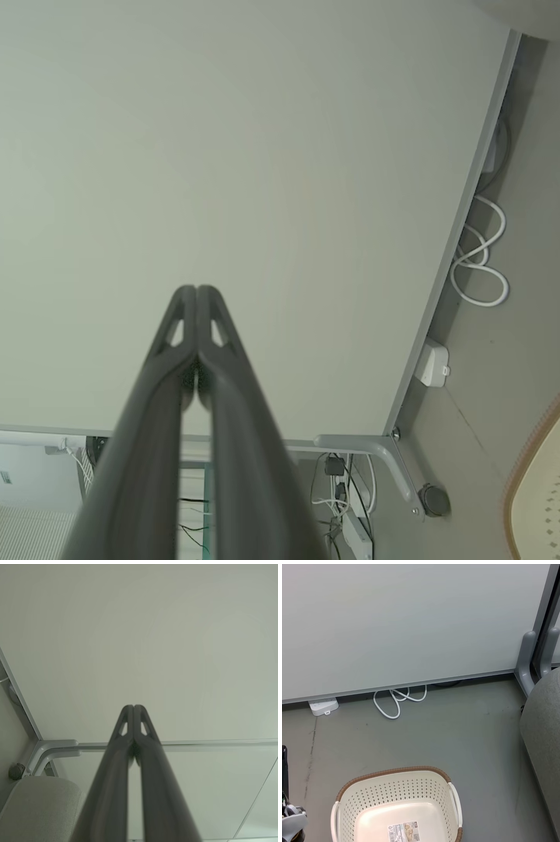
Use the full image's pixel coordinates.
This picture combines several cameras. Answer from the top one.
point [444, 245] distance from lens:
79 cm.
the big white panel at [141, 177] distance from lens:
63 cm.
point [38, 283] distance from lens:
69 cm.
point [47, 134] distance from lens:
57 cm.
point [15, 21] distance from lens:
49 cm.
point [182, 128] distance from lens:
61 cm.
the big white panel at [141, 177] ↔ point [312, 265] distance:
36 cm.
